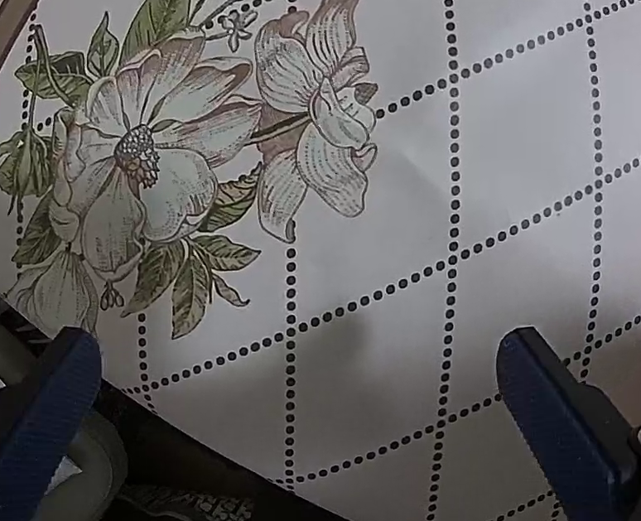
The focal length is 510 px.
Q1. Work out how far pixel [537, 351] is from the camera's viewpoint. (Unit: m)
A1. 0.103 m

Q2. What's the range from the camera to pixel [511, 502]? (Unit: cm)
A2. 18.4 cm

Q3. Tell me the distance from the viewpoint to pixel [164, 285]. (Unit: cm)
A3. 18.0 cm

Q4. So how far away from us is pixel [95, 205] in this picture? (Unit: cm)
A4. 17.9 cm

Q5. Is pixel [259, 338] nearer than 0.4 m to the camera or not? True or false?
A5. true

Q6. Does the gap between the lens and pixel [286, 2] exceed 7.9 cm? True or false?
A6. true

